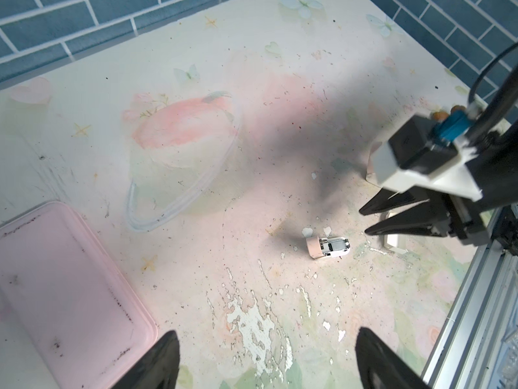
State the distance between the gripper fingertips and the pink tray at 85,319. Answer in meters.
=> 0.245 m
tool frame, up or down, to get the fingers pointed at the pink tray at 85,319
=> down
